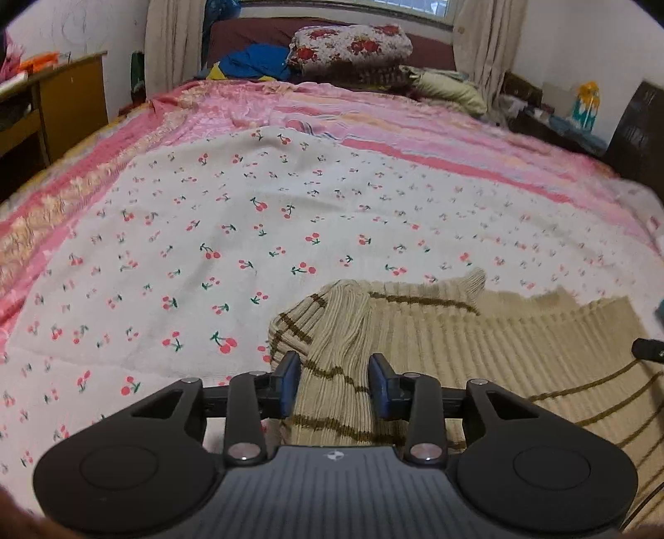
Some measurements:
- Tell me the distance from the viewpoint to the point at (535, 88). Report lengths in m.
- Roughly 1.387m from the viewpoint.
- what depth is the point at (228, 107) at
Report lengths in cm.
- Its depth is about 59.3cm.
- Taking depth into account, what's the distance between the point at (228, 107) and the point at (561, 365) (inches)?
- Close to 29.4in.
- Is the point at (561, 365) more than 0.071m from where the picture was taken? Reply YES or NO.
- YES.
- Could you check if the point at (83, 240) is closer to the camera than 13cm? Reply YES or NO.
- NO.
